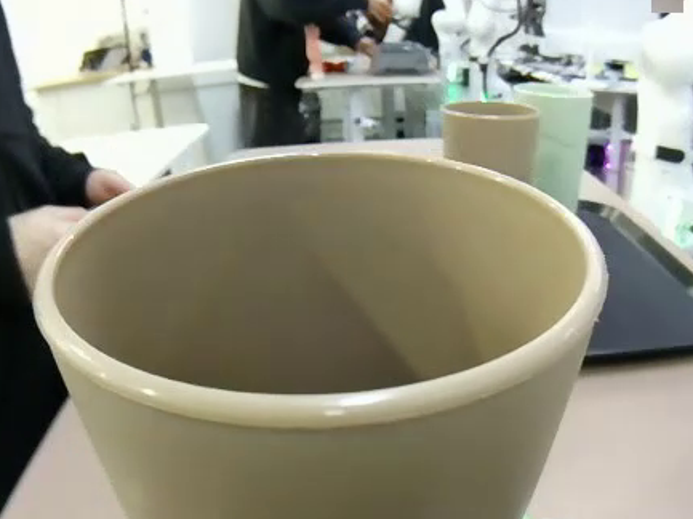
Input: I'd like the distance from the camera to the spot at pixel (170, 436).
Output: The depth of the spot at pixel (170, 436) is 5.7 cm.
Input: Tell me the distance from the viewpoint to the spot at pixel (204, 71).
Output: From the viewpoint of this photo, the spot at pixel (204, 71) is 350.7 cm away.
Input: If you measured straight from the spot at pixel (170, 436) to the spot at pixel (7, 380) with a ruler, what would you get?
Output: Between the spot at pixel (170, 436) and the spot at pixel (7, 380), the distance is 54.3 cm.
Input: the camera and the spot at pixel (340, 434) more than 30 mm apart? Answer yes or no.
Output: yes
